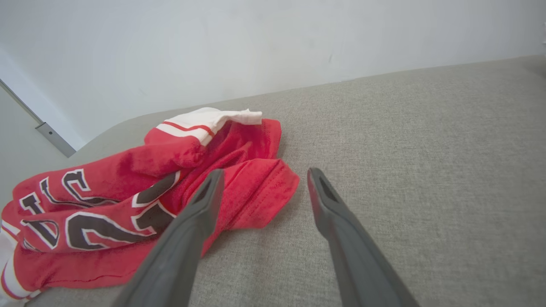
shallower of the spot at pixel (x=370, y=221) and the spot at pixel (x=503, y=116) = spot at pixel (x=370, y=221)
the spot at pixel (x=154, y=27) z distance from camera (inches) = 20.0
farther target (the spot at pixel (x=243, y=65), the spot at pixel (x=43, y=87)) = spot at pixel (x=43, y=87)
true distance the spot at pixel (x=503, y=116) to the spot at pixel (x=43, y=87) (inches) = 50.0
